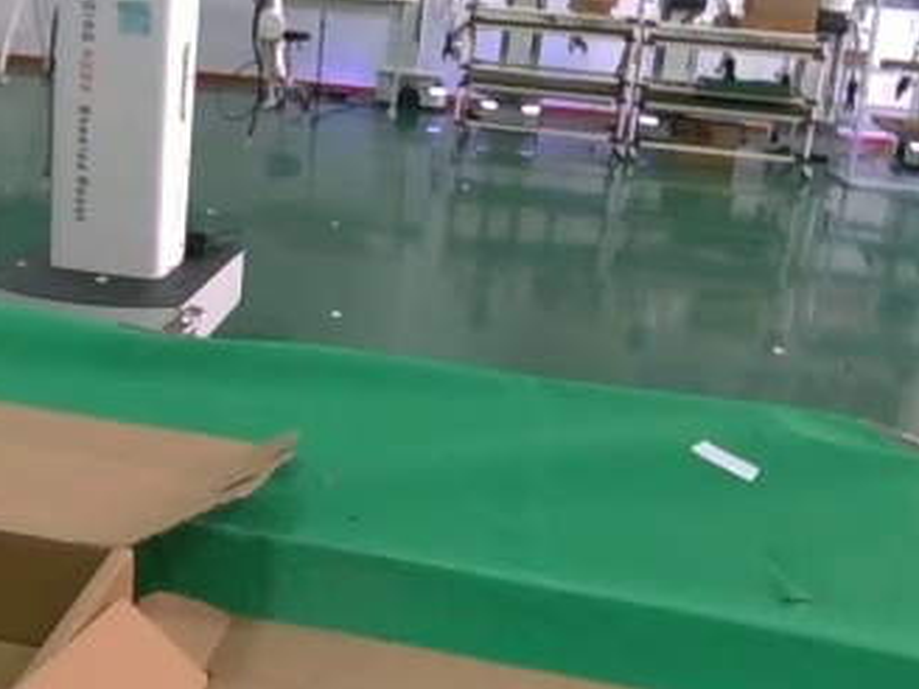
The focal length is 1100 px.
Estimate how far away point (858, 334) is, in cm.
341.4
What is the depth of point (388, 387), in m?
0.751
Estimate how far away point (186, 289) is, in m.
2.649
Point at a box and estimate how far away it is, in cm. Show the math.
Pixel: (774, 12)
Edge pixels: (747, 8), (817, 14)
Size in pixels = sqrt((817 - 747)**2 + (14 - 8)**2) = 70 px
Actual size ~ 34.0 cm
Depth = focal length * actual size / size in pixels = 1100 * 34.0 / 70 = 534.3 cm
